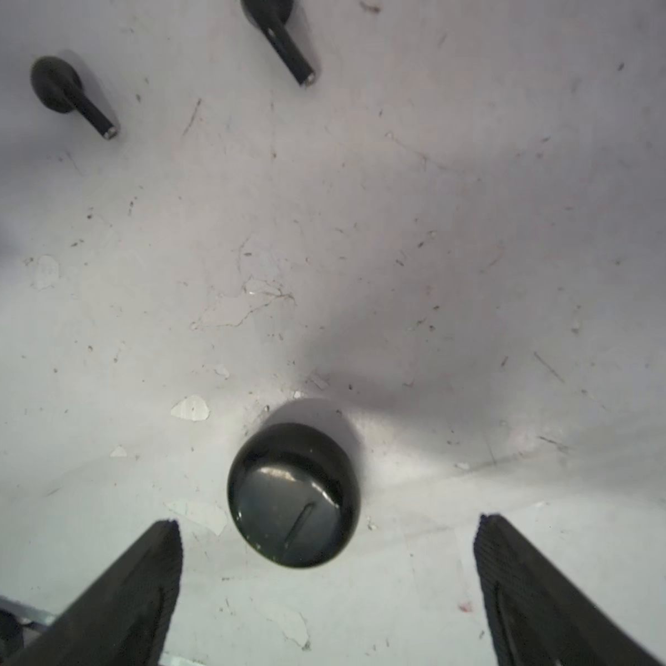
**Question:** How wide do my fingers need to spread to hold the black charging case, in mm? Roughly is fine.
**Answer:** 48 millimetres.

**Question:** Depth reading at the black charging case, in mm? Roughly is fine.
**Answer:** 126 millimetres.

